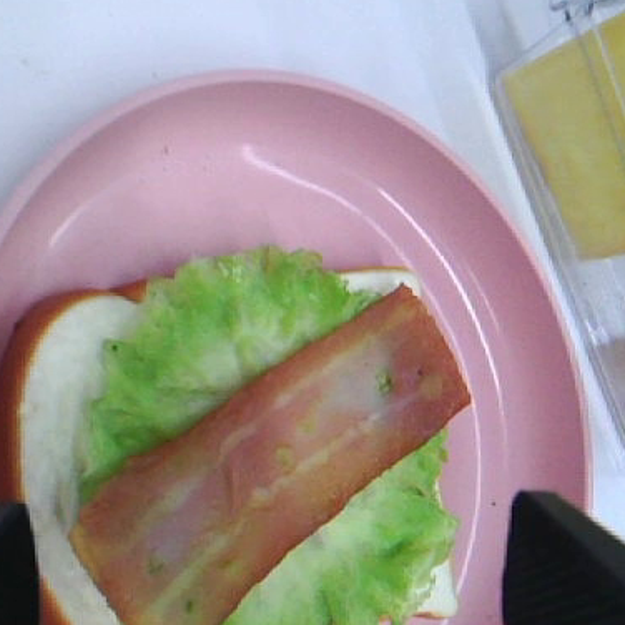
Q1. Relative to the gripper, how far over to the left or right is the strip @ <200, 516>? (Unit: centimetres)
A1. 1.5 left

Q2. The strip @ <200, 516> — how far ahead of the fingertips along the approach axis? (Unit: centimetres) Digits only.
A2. 7.1

